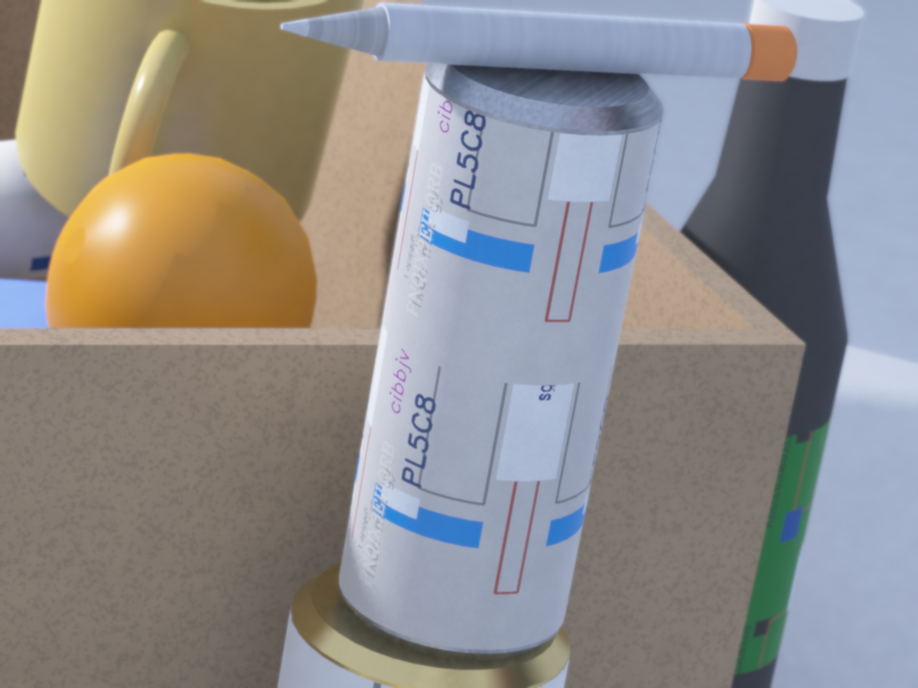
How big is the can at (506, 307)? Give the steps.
Actual size: about 13.5 cm
Opposite edges: (448, 657), (547, 69)
Size in the image = sqrt((547 - 448)^2 + (657 - 69)^2) = 596 px
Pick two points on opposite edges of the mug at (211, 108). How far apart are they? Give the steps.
Actual size: about 9.3 cm
Opposite edges: (21, 105), (334, 111)
Size in the image = sqrt((334 - 21)^2 + (111 - 105)^2) = 313 px
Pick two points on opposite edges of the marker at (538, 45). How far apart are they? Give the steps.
Actual size: about 1.2 cm
Opposite edges: (537, 68), (540, 11)
Size in the image = sqrt((540 - 537)^2 + (68 - 11)^2) = 57 px
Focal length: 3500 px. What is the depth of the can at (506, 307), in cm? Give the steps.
Distance = focal length * actual size / size in the image = 3500 * 13.5 / 596 = 79.3 cm
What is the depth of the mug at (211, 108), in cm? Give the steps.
Distance = focal length * actual size / size in the image = 3500 * 9.3 / 313 = 104.0 cm
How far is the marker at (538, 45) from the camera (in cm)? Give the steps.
Distance = focal length * actual size / size in the image = 3500 * 1.2 / 57 = 73.7 cm
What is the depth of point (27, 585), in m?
0.82
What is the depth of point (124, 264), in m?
0.90
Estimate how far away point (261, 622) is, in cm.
85.3
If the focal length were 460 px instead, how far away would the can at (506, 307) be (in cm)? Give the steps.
Distance = focal length * actual size / size in the image = 460 * 13.5 / 596 = 10.4 cm
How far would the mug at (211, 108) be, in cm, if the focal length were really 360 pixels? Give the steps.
Distance = focal length * actual size / size in the image = 360 * 9.3 / 313 = 10.7 cm
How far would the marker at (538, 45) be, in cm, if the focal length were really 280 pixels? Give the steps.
Distance = focal length * actual size / size in the image = 280 * 1.2 / 57 = 5.9 cm
